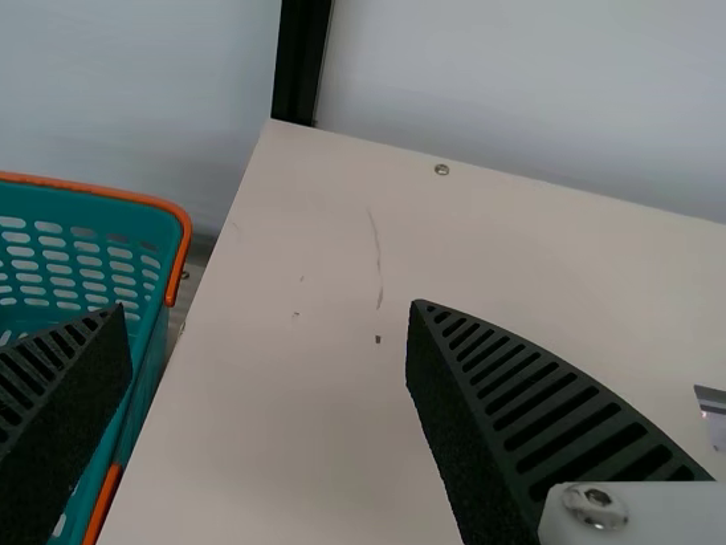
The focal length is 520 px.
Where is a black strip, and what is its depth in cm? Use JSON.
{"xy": [304, 27], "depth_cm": 42.5}
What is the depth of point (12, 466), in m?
0.082
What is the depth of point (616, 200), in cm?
49.4
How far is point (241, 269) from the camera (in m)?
0.376
